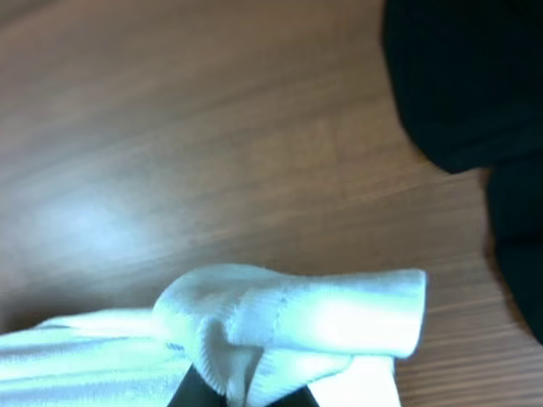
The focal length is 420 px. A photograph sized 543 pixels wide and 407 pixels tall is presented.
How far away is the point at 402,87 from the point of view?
0.434 m

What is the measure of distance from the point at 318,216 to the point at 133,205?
0.228 meters

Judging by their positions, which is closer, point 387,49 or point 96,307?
point 387,49

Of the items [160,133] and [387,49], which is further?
[160,133]

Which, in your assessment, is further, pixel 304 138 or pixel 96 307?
pixel 96 307

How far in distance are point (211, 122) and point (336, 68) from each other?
15.4cm

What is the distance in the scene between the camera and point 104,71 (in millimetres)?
527

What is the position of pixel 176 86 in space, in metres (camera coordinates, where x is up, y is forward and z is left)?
(0.144, 0.501, 0.117)

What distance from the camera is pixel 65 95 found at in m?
0.540

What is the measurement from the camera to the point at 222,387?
6.6cm

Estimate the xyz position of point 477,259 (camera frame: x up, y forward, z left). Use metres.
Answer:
(-0.054, 0.414, -0.200)

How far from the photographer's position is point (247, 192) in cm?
47.3

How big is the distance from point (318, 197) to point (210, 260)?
0.143 metres

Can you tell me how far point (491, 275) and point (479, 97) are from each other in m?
0.173

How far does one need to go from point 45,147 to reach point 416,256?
1.590 ft

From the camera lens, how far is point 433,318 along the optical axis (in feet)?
1.383

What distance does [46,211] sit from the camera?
1.768 ft

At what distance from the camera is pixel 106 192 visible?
518mm

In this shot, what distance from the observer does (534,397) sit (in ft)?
1.308

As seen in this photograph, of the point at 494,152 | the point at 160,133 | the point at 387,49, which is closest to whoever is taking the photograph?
the point at 494,152

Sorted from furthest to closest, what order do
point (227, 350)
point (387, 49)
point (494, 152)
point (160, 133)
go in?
point (160, 133), point (387, 49), point (494, 152), point (227, 350)

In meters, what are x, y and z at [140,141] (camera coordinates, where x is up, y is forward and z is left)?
(0.078, 0.510, 0.164)

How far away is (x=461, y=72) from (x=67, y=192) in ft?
1.592
